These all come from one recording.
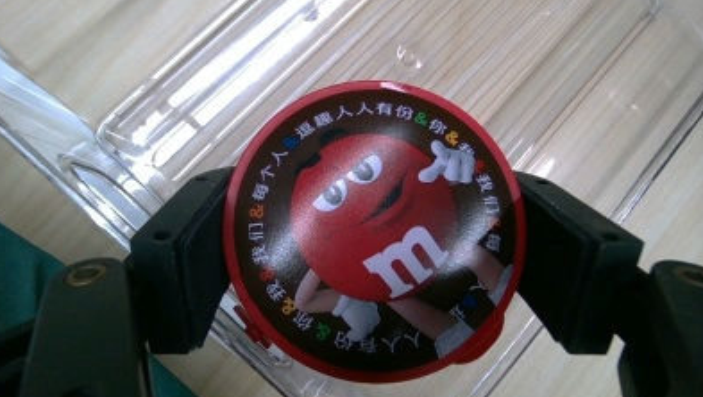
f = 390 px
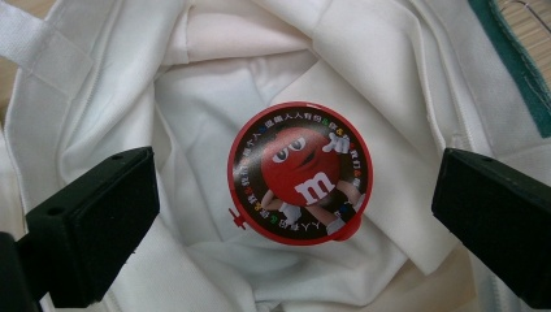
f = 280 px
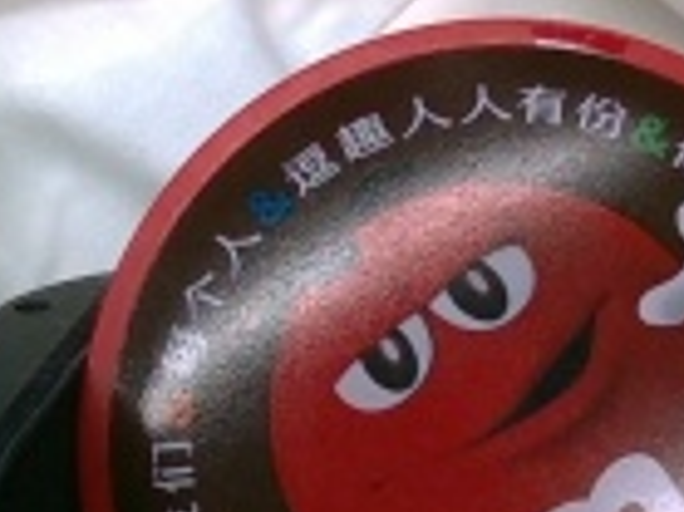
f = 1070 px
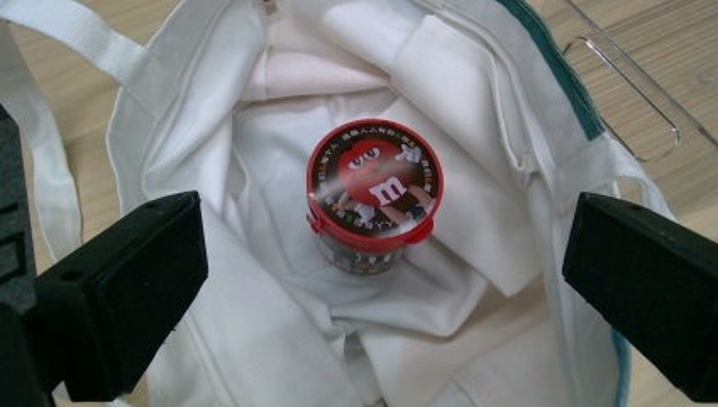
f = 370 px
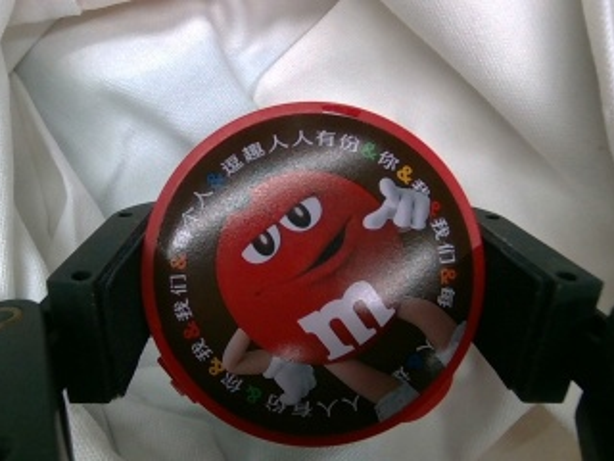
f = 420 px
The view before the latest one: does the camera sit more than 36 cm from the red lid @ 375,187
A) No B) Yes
A
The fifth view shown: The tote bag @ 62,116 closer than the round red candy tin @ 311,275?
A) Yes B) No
B
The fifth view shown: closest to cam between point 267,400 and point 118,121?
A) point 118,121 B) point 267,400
B
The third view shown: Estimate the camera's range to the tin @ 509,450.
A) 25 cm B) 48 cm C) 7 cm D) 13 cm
C
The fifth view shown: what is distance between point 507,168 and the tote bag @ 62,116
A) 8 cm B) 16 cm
B
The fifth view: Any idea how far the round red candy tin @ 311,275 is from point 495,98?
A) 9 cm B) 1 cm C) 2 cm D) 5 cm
A
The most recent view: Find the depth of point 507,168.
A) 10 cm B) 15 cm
B
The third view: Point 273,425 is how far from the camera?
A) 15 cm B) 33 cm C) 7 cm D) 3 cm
C
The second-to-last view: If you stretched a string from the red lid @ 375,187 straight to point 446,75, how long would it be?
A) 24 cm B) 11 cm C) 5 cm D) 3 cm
B
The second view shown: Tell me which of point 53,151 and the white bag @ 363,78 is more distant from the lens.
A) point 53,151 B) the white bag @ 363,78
B
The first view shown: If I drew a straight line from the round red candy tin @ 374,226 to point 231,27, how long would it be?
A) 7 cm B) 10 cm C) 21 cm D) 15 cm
D
